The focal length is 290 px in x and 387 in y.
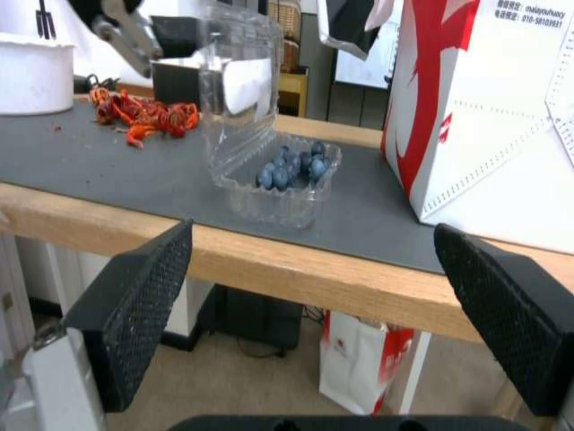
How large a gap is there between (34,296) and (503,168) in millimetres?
1608

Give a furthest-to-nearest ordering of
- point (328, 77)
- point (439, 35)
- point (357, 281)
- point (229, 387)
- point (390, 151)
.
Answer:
point (328, 77) > point (229, 387) > point (390, 151) > point (439, 35) > point (357, 281)

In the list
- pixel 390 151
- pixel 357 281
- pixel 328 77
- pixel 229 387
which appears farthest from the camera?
pixel 328 77

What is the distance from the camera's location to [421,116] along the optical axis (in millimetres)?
325

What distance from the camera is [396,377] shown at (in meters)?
0.989

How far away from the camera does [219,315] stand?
1.236 m

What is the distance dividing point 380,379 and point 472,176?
807 millimetres

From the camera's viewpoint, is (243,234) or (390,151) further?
(390,151)

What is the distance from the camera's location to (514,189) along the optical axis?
0.285 m

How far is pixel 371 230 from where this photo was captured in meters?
0.283

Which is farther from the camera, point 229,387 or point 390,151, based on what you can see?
point 229,387

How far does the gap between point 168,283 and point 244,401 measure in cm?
105.0

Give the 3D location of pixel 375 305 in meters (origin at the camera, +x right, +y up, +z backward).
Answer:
(0.065, -0.050, -0.215)

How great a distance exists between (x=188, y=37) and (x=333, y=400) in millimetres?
1062

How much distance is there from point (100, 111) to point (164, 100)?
0.801ft

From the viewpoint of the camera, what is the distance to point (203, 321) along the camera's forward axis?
3.974 feet

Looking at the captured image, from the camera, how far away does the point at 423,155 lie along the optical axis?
1.032ft

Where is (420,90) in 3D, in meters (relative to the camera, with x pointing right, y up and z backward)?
(0.152, 0.109, -0.332)

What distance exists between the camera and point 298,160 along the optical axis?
1.234 ft

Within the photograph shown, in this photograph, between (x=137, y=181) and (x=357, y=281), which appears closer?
(x=357, y=281)

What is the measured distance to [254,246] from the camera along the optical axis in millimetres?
240

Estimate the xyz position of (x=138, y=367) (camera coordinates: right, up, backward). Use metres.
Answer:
(-0.041, -0.031, -0.079)

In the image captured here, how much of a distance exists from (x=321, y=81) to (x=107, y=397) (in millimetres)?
2785
